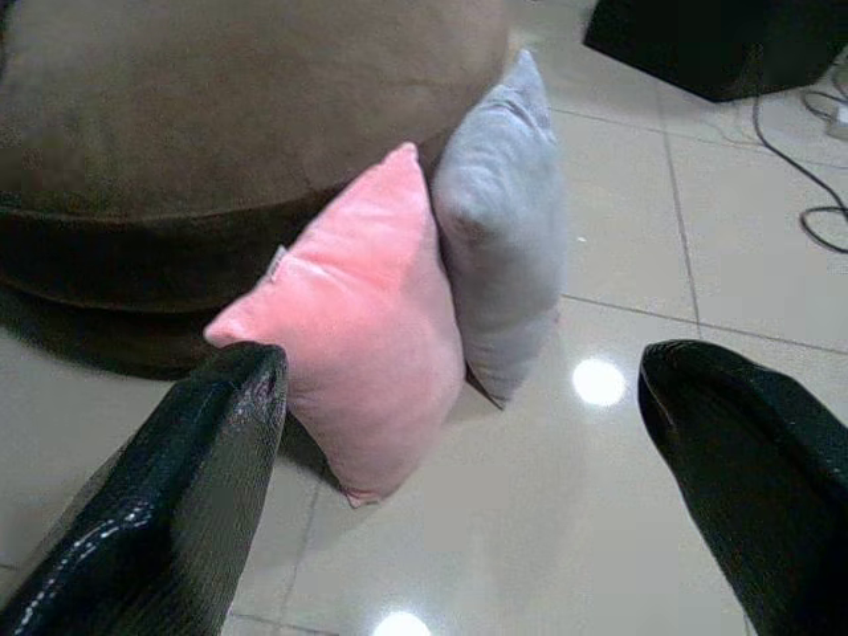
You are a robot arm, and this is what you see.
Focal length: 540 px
(1) I need the length of the grey pillow at pixel (x=498, y=208).
A) 38.2 cm
B) 68.8 cm
Solution: A)
(2) Along the viewing direction, how far away is the grey pillow at pixel (x=498, y=208)?
A) 76.4 cm
B) 112.9 cm
C) 51.8 cm
D) 166.6 cm
Solution: C)
(3) what is distance between the grey pillow at pixel (x=498, y=208) and the pink pillow at pixel (x=358, y=305)
A) 59.1 cm
B) 31.2 cm
C) 16.4 cm
Solution: C)
